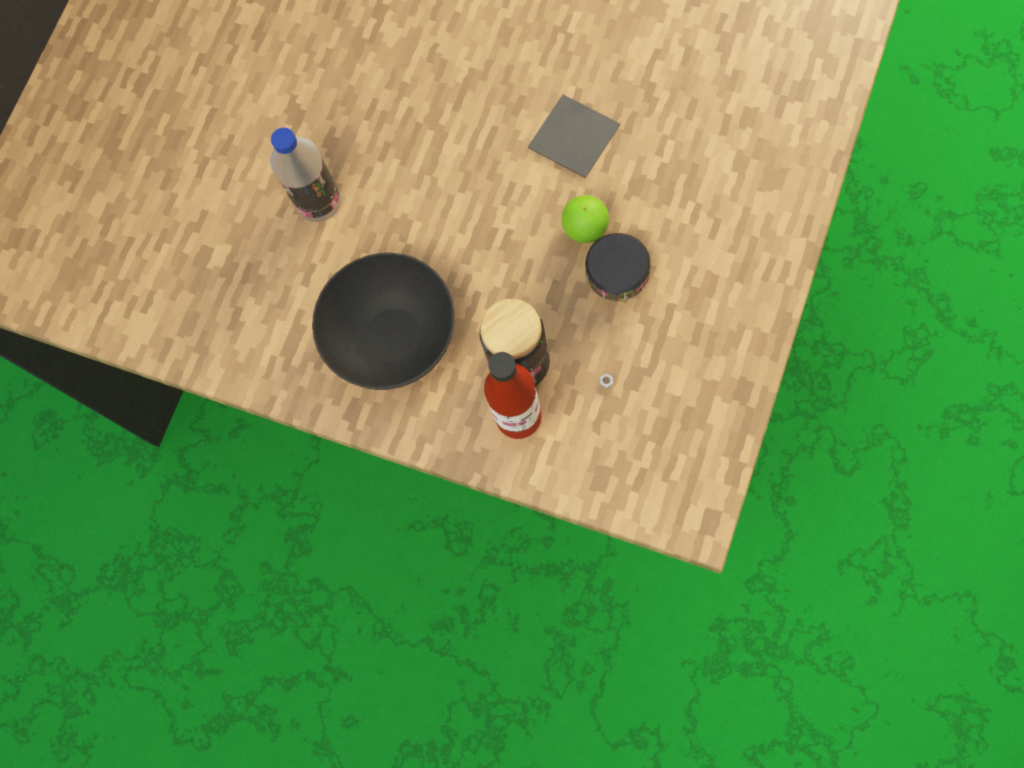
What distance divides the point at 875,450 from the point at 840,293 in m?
0.342

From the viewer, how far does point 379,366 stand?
153.1 centimetres

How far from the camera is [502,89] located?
1634 mm

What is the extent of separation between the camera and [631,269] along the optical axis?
1507 mm

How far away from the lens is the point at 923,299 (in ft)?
7.976

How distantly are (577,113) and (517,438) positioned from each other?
0.467m

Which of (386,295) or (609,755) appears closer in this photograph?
(386,295)

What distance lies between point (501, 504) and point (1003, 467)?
3.307 feet

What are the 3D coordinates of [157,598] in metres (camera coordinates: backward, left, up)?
(-2.396, 0.730, -0.442)

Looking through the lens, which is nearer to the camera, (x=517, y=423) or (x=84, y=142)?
(x=517, y=423)

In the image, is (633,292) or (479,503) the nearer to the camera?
(633,292)

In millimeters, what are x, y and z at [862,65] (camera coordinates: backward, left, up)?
(-1597, -481, 437)

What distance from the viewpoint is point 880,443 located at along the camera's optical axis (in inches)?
92.77

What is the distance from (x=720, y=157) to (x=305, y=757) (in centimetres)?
143.3

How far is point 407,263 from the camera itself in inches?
59.74

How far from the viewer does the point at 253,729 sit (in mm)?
2307

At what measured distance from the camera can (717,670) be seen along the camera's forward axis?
2.262m
